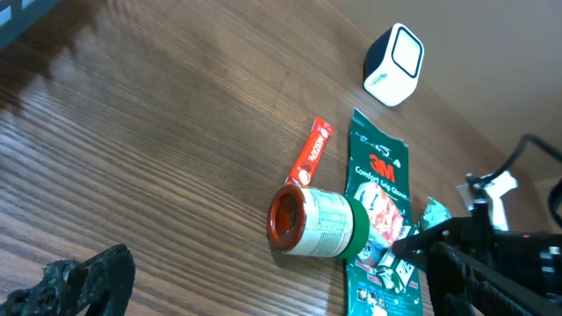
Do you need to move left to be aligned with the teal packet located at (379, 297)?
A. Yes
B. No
B.
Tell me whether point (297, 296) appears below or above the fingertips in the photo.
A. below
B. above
A.
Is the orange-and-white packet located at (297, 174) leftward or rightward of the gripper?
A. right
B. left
A.
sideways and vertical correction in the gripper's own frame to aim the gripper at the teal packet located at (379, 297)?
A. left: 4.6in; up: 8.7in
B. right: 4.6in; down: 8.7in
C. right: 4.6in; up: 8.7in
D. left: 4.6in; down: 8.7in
B.
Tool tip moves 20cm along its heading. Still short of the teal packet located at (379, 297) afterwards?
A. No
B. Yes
A.
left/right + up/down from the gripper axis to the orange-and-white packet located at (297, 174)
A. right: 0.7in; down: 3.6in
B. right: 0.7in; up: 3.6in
A.
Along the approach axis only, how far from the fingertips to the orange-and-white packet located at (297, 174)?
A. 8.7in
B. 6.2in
A.
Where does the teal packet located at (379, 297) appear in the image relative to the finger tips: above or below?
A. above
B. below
B.
